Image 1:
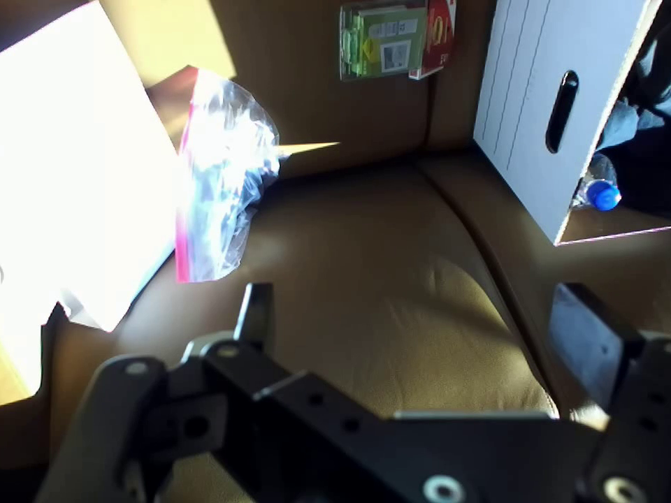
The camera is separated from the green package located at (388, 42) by 67.4cm.
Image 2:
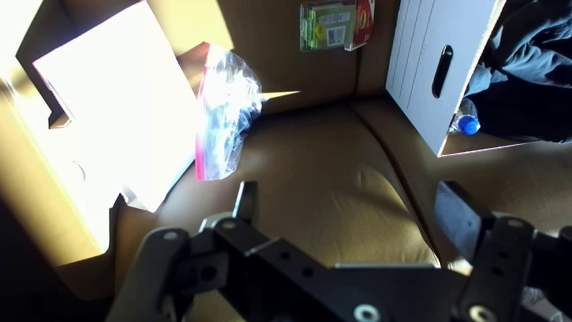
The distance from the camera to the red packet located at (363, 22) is 71.0cm.
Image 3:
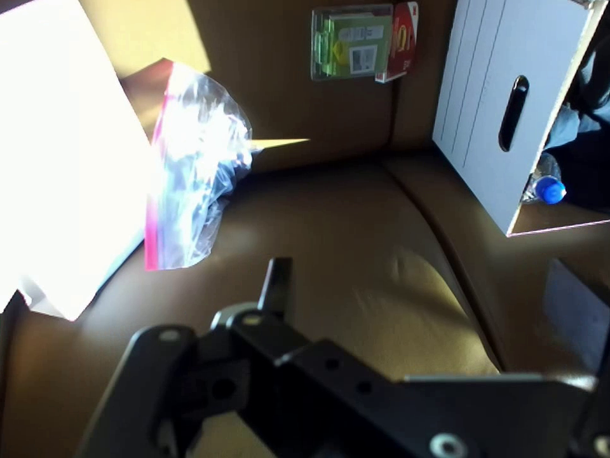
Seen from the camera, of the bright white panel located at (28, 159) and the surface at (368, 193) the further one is the surface at (368, 193).
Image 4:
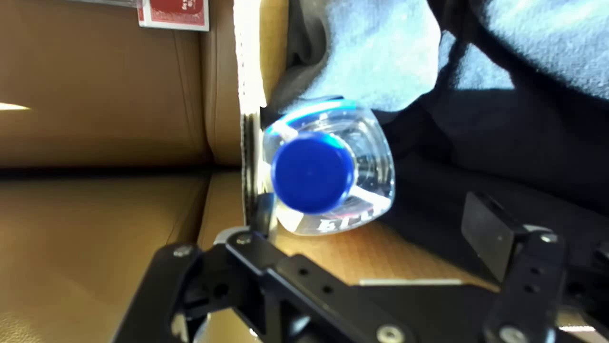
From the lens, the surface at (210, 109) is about 41.3cm away.
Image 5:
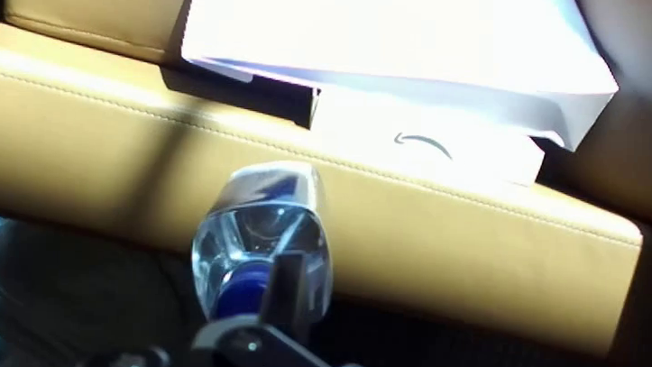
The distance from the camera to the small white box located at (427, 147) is 45.0cm.
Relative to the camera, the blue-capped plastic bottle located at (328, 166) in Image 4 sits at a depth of 13.7cm.
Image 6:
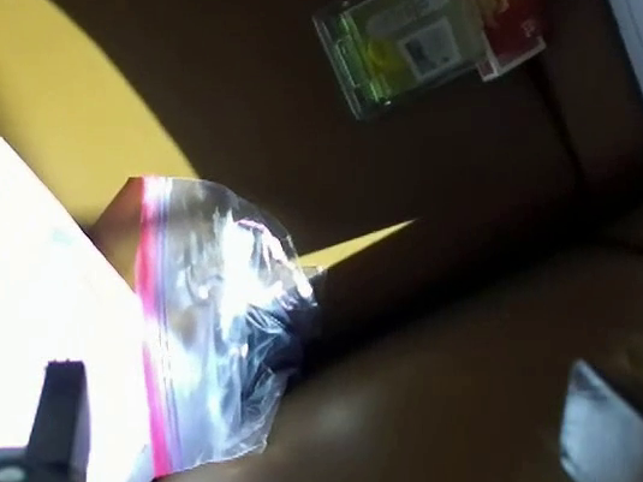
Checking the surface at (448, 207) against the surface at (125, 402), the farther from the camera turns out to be the surface at (448, 207).
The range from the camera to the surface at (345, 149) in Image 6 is 77.9cm.
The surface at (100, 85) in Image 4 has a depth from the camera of 36.6cm.
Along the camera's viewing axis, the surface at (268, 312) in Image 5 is 12.9cm out.
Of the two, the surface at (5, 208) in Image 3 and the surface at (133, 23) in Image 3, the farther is the surface at (133, 23) in Image 3.
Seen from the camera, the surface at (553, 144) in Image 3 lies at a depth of 59.4cm.
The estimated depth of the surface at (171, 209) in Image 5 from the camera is 42.8cm.
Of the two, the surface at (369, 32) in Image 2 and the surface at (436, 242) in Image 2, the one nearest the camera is the surface at (436, 242) in Image 2.
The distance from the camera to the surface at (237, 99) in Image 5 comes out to 47.6cm.
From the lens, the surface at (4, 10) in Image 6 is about 72.6cm away.
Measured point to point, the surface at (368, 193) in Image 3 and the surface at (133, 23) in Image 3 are 41.6cm apart.
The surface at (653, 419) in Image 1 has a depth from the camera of 8.8cm.
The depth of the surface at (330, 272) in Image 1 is 68.9cm.
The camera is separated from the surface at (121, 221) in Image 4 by 32.3cm.
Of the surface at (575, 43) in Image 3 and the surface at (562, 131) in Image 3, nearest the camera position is the surface at (575, 43) in Image 3.
